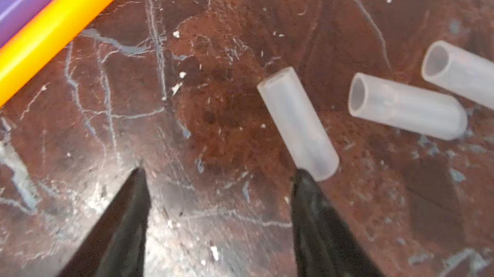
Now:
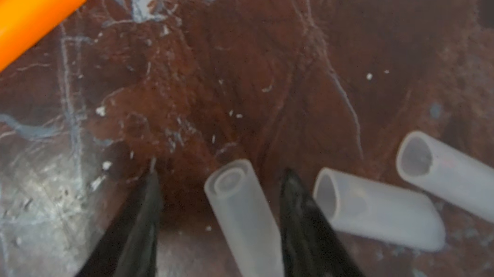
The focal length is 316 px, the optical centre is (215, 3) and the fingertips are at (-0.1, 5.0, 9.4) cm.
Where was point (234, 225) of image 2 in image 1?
[284, 116]
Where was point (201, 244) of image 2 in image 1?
[258, 137]
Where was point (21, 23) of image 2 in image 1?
out of view
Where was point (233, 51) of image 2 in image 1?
out of view
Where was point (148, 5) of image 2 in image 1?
out of view
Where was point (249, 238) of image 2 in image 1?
[295, 123]
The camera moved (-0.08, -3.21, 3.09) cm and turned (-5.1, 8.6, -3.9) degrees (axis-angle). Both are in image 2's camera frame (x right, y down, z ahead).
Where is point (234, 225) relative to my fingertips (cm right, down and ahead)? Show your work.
Match in image 1: (284, 116)
Lens distortion: small
Corrected for the turn = (284, 116) rotated by (5.1, -8.6, 3.9) degrees = (228, 86)
Disparity in y = 86 - 225 = -139 px
Pixels from centre = 86 - 3 = 83 px
Depth = (focal length * move down - pixels from centre * move ahead) / disparity = (316 * (-3.21) - 83 * 3.09) / (-139) = (-1014.36 - 256.47) / (-139) = -1270.83 / (-139) = 9.1 cm
Right of the camera ~ 0.6 cm
Down from the camera ~ 6.0 cm
Offset = (right, down, depth) - fingertips = (0.6, 6.0, 9.1) - (-0.1, 5.0, 9.4) = (0.7, 1.0, -0.3) cm
Is that point where the fingertips would close? yes
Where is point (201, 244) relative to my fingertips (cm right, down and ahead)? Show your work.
Match in image 1: (258, 137)
Lens distortion: small
Corrected for the turn = (258, 137) rotated by (5.1, -8.6, 3.9) degrees = (202, 105)
Disparity in y = 105 - 244 = -139 px
Pixels from centre = 105 - 3 = 102 px
Depth = (focal length * move down - pixels from centre * move ahead) / disparity = (316 * (-3.21) - 102 * 3.09) / (-139) = (-1014.36 - 315.18) / (-139) = -1329.54 / (-139) = 9.6 cm
Right of the camera ~ -0.4 cm
Down from the camera ~ 6.9 cm
Offset = (right, down, depth) - fingertips = (-0.4, 6.9, 9.6) - (-0.1, 5.0, 9.4) = (-0.3, 1.9, 0.2) cm
Is that point where the fingertips would close? maybe
